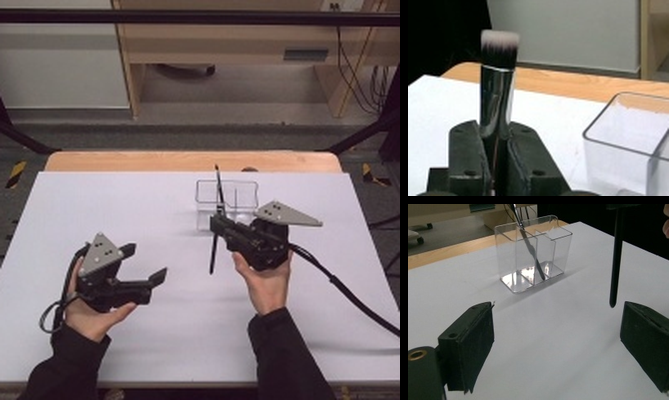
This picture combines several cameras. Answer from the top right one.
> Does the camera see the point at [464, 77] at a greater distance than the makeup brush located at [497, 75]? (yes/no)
Yes.
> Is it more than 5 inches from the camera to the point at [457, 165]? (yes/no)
No.
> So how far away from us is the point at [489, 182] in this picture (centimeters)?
Approx. 7.8 centimeters.
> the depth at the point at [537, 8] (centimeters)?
Approx. 164.1 centimeters.
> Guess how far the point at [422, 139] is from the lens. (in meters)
Approx. 0.432 meters.
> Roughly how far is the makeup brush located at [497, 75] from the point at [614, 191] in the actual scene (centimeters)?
Approx. 18.0 centimeters.
